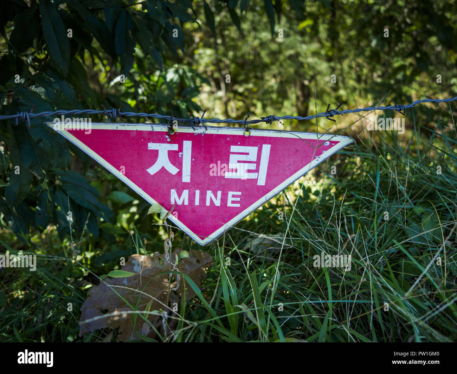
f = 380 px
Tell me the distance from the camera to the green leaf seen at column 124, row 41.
55.4 centimetres
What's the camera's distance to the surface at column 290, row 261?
62.5 centimetres
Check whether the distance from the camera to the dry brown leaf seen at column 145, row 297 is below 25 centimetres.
no
